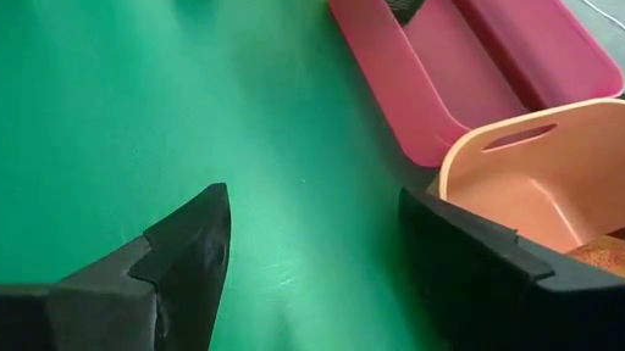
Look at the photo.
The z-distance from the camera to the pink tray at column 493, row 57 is 31.8 centimeters.
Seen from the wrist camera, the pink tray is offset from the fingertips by 16.1 centimeters right.
